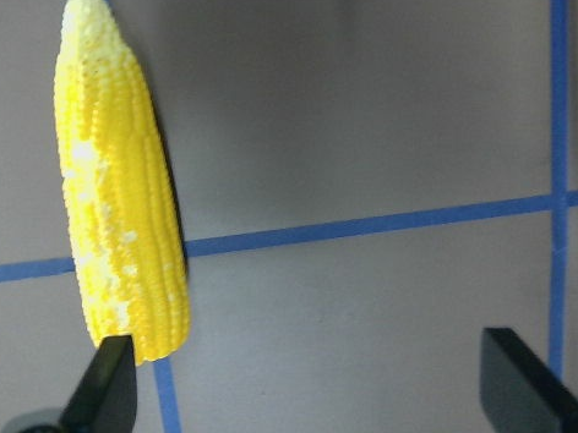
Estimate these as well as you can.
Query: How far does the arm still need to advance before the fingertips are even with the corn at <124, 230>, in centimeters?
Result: 10.0 cm
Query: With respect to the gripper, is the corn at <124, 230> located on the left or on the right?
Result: left
